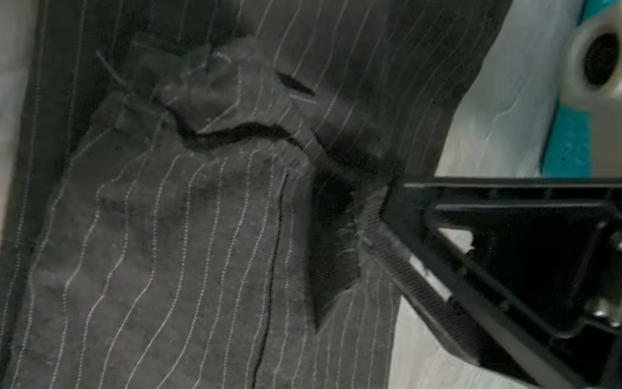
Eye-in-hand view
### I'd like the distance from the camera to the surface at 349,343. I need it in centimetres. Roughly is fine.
roughly 27 centimeters

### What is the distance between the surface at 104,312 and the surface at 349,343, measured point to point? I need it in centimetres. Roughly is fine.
roughly 16 centimeters

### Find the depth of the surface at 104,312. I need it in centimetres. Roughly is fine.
roughly 16 centimeters

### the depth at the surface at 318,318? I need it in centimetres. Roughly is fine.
roughly 23 centimeters

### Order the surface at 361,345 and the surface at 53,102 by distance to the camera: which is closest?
the surface at 53,102

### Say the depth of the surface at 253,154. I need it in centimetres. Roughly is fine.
roughly 18 centimeters

